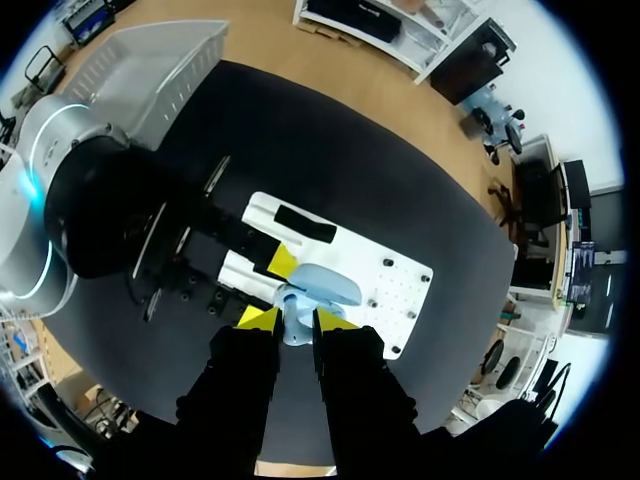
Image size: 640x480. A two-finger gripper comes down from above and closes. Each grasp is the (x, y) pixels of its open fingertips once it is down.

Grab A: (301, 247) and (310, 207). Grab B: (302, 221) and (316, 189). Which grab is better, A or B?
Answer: A

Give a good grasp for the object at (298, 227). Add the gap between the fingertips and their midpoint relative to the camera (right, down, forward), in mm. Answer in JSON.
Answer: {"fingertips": [[294, 242], [308, 209]], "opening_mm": 43, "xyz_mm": [-6, -9, 249]}

